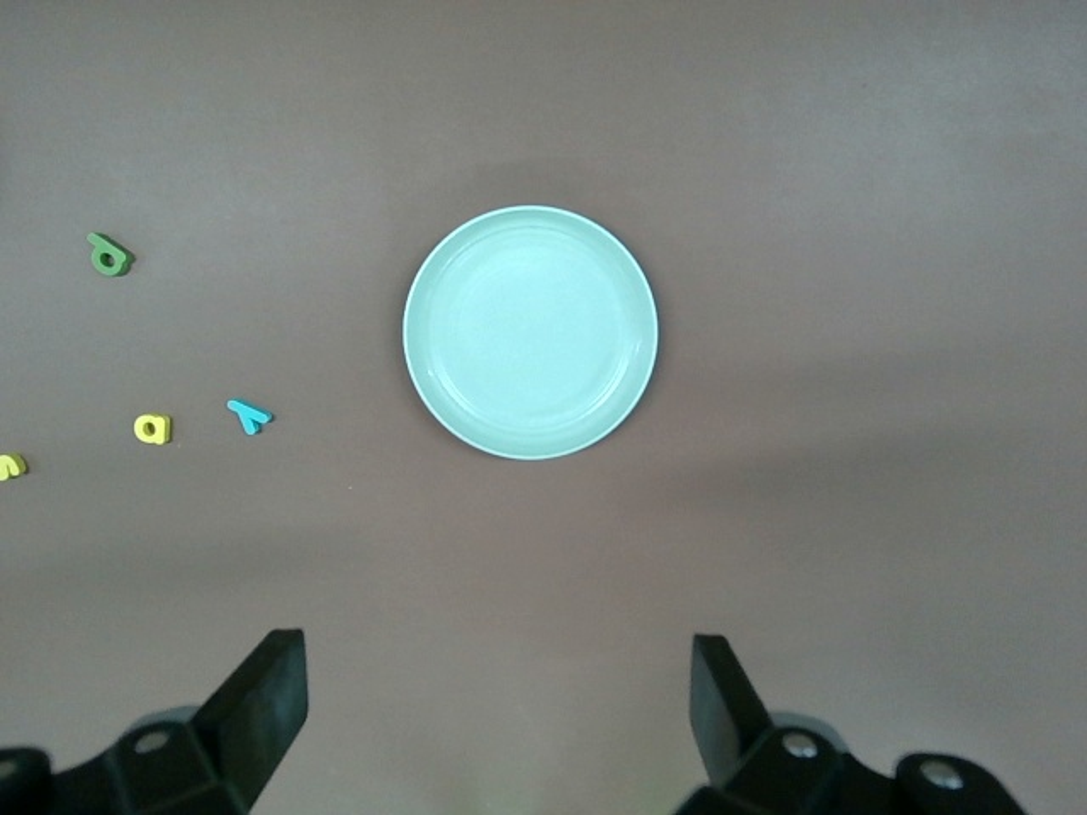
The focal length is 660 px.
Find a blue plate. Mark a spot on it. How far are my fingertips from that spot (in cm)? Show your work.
Where the fingertips would meet: pixel (504, 649), depth ≈ 16.4 cm
Blue plate: pixel (530, 314), depth ≈ 52.8 cm
Ahead = object depth − fingertip depth = 52.8 − 16.4 = 36.4 cm
Right of the fingertips ≈ -0.3 cm
Down from the fingertips ≈ -13.6 cm
Total distance = √(ahead² + right² + down²) = √(36.4² + (-0.3)² + (-13.6)²) = 38.9 cm
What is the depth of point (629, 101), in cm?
49.8
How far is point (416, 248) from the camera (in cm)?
52.1
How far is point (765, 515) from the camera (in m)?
0.572
